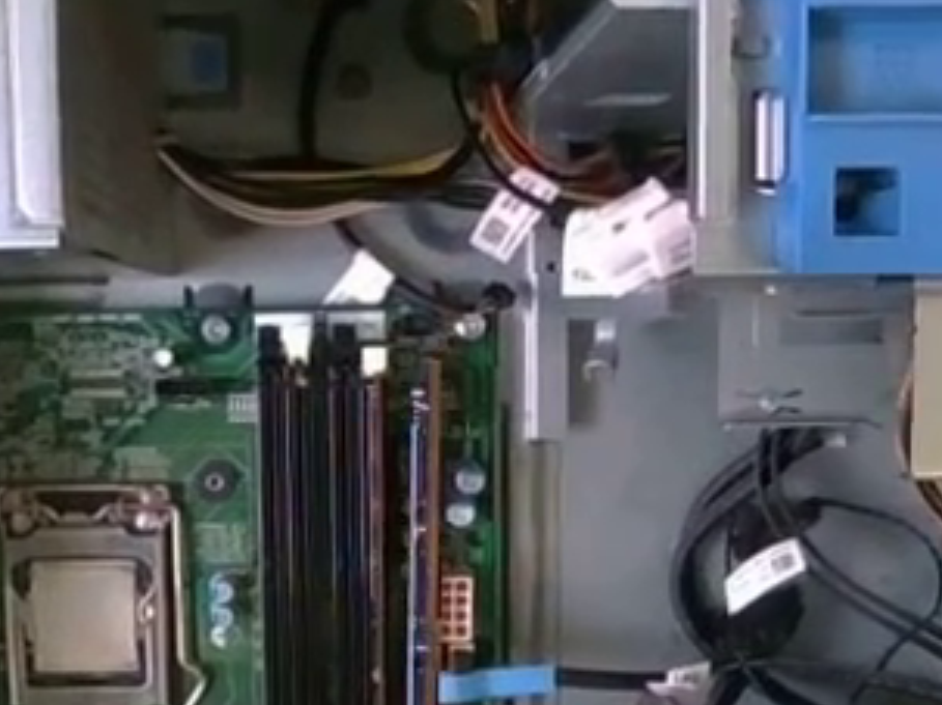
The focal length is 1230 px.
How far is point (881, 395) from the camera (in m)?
0.310
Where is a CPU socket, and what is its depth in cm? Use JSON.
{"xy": [94, 622], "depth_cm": 35.3}
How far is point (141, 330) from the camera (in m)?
0.350
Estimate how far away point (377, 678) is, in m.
0.351
